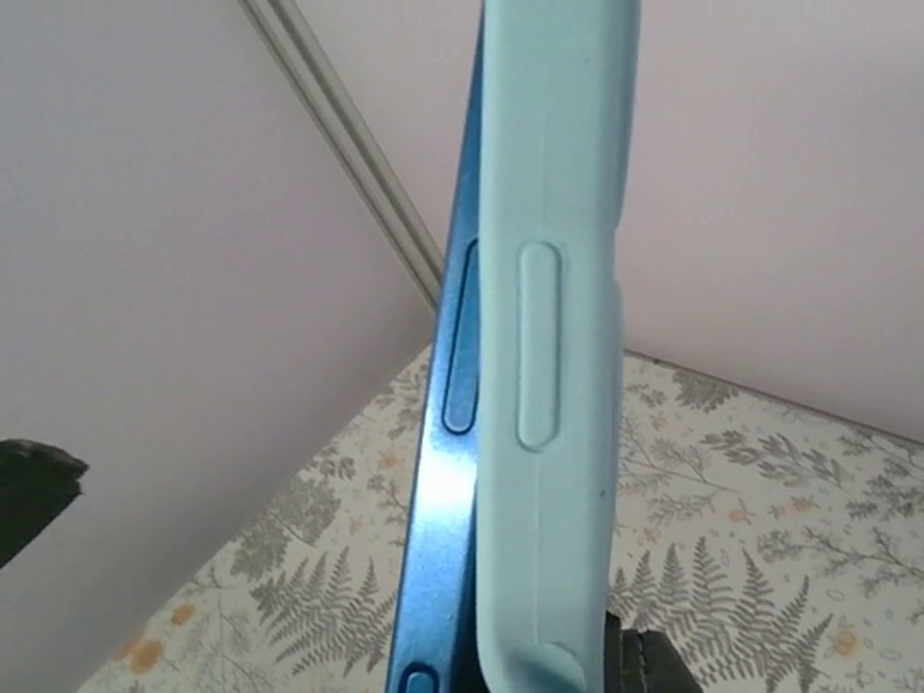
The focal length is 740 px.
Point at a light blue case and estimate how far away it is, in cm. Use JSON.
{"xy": [562, 43], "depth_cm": 6.0}
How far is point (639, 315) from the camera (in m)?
0.590
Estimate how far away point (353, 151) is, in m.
0.665
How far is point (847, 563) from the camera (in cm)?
43.6
